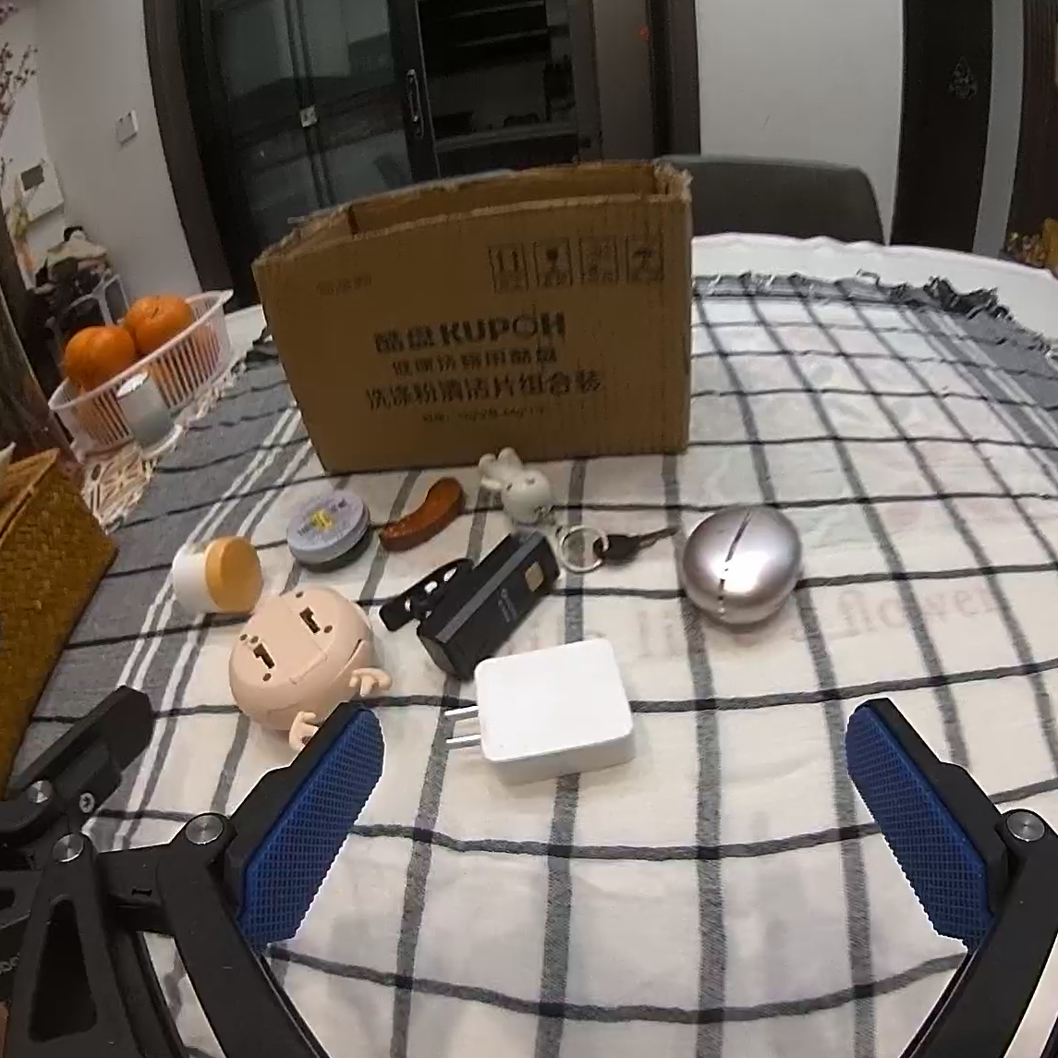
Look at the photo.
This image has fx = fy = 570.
Given a 4 cm finger opening, is the white charger too wide? Return JSON. -> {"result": true}
What should the robot do to move the key seen at column 604, row 545 to where the black adapter seen at column 491, row 605 is? Give the distances along the camera's left/right, up/down and forward/back. Use cm. Count right and down and forward as positive. Return JSON. -> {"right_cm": -4.6, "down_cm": 2.5, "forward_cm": -4.6}
Which way, up or down in the image, would the cardboard box seen at column 493, row 342 have to slide to end up at the black adapter? Return JSON. -> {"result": "down"}
To land on the key, should the white charger move up or down on screen? Return JSON. -> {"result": "up"}
